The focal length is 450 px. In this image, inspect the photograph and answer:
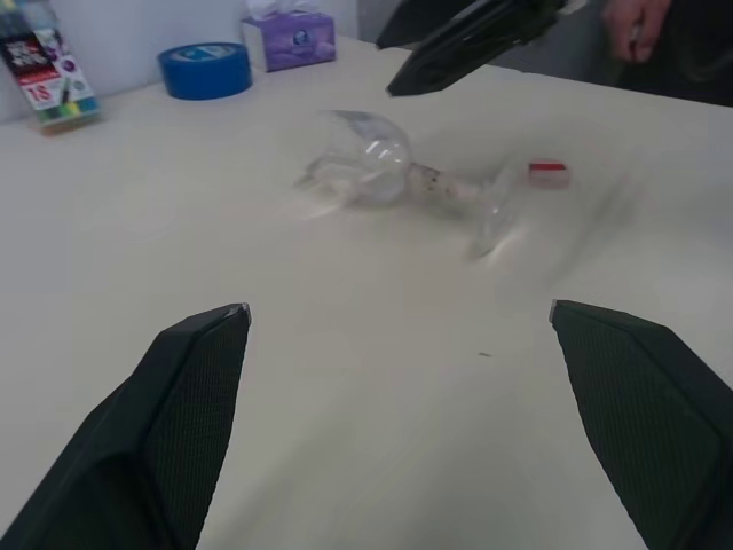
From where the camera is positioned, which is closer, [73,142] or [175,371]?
[175,371]

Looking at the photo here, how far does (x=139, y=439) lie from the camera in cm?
5.7

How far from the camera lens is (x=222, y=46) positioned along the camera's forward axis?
1.991 feet

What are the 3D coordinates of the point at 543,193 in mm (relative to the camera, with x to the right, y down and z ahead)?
(142, -67, 357)

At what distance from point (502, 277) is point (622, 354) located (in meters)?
0.213

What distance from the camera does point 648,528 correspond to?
0.068m

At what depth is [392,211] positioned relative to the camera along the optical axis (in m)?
0.340

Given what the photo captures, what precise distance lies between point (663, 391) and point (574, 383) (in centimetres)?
2.8

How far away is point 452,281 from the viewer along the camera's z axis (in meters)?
0.282

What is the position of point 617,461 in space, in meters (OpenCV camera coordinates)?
(0.044, 0.032, 0.076)

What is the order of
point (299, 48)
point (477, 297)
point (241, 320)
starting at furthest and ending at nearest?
point (299, 48) → point (477, 297) → point (241, 320)

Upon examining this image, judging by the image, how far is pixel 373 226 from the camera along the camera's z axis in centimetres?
32.6

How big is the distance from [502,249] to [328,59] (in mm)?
503

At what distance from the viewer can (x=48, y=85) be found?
1.558 ft

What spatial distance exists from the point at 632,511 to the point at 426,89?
206mm

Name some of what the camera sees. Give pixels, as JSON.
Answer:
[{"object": "wine glass", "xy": [400, 182]}]

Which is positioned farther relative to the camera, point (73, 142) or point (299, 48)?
point (299, 48)

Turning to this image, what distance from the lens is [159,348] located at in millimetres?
72
